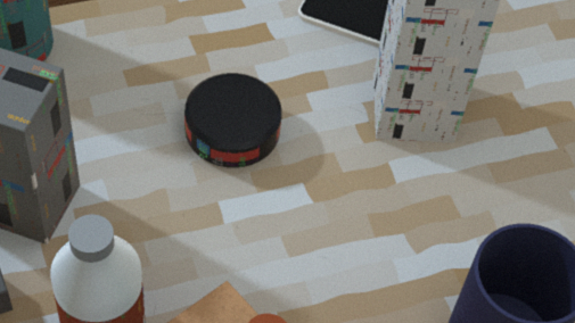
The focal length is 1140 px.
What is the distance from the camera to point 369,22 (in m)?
1.099

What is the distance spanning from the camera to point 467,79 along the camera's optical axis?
0.958m

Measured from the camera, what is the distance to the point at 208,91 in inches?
39.47

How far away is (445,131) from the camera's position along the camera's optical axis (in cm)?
101.7

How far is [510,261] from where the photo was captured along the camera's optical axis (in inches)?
35.30

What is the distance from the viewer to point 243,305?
871mm

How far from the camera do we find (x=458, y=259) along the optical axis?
96.2 cm

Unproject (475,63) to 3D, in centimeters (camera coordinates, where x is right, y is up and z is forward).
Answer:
(15.4, 8.1, 94.1)

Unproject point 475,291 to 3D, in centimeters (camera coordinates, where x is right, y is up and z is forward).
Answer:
(13.7, -9.5, 83.1)

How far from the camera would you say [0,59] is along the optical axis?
850mm

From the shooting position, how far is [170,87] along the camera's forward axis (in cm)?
104.7

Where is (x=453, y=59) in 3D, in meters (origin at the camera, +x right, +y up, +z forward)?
(0.136, 0.083, 0.938)
